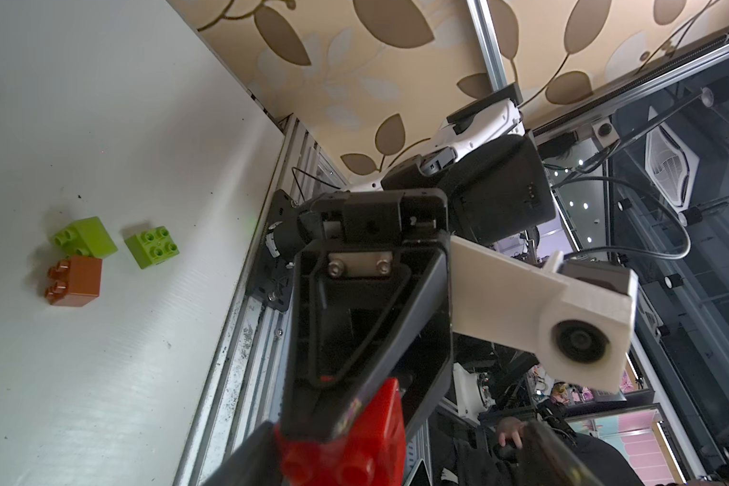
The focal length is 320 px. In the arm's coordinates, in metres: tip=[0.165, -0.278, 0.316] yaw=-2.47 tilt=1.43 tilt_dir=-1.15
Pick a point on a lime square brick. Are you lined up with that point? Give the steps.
Lime square brick: pixel (84, 238)
Where the gripper would land, going straight down: (395, 439)
Gap right in the image ≈ -0.073 m
Gap up in the image ≈ 0.169 m
Image right, in the arm's axes = (cos(yaw), sin(yaw)) = (cos(-2.47), sin(-2.47)) = (-0.783, -0.622)
Image up, in the arm's axes = (-sin(yaw), cos(yaw)) = (0.622, -0.783)
Move = gap right × image right + gap up × image up = -0.073 × (-0.783, -0.622) + 0.169 × (0.622, -0.783) = (0.162, -0.087) m
Target = tip + move = (0.165, -0.278) + (0.162, -0.087) = (0.327, -0.365) m
Length of the move = √(0.162² + (-0.087)²) = 0.184 m
Lined up (within 0.02 m)? 0.184 ≥ 0.02, so no
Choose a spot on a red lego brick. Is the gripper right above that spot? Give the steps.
Red lego brick: pixel (74, 274)
Where the gripper would land, going straight down: (395, 439)
Gap right in the image ≈ -0.060 m
Gap up in the image ≈ 0.142 m
Image right, in the arm's axes = (cos(yaw), sin(yaw)) = (cos(-2.47), sin(-2.47)) = (-0.783, -0.622)
Image up, in the arm's axes = (-sin(yaw), cos(yaw)) = (0.622, -0.783)
Move = gap right × image right + gap up × image up = -0.060 × (-0.783, -0.622) + 0.142 × (0.622, -0.783) = (0.135, -0.074) m
Target = tip + move = (0.165, -0.278) + (0.135, -0.074) = (0.300, -0.352) m
Length of the move = √(0.135² + (-0.074)²) = 0.154 m
Lined up (within 0.02 m)? 0.154 ≥ 0.02, so no
